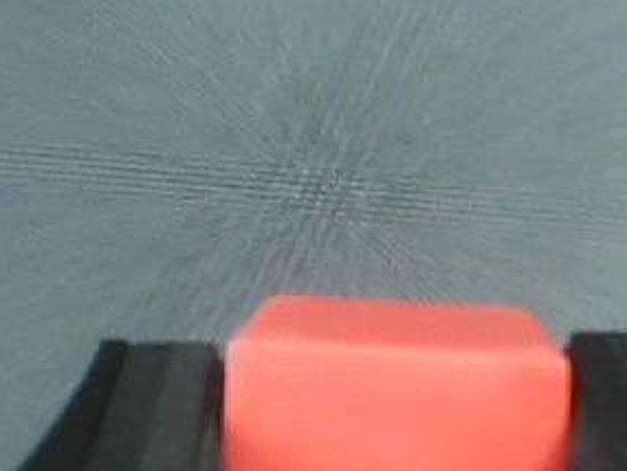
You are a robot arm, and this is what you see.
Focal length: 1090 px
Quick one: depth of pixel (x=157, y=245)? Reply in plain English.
178 millimeters from the camera.
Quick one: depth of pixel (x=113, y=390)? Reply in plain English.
104 millimeters from the camera.
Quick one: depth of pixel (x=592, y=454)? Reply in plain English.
99 millimeters from the camera.
